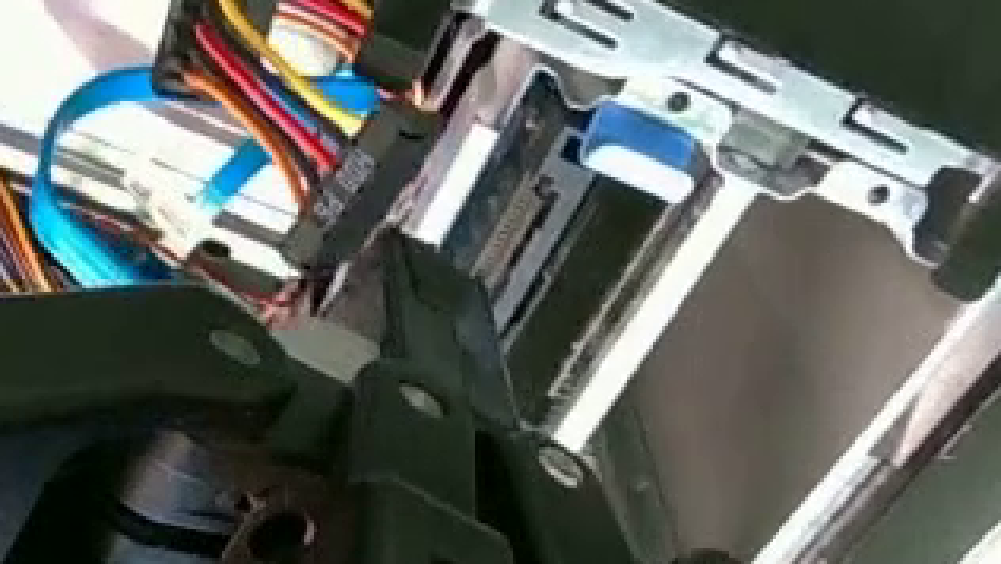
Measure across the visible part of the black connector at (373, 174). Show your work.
Physical size ≈ 2.5 cm
Edges: (307, 270), (419, 109)
Size in the image = √((419 - 307)² + (270 - 109)²) = 196 px
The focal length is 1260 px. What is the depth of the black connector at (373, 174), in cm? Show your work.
Depth = focal length · physical size / size in the image = 1260 · 2.5 / 196 = 16.1 cm
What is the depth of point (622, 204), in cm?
19.8
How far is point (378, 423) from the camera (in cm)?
12.1
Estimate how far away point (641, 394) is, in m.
0.343
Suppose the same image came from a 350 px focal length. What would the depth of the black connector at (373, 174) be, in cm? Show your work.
Depth = focal length · physical size / size in the image = 350 · 2.5 / 196 = 4.5 cm
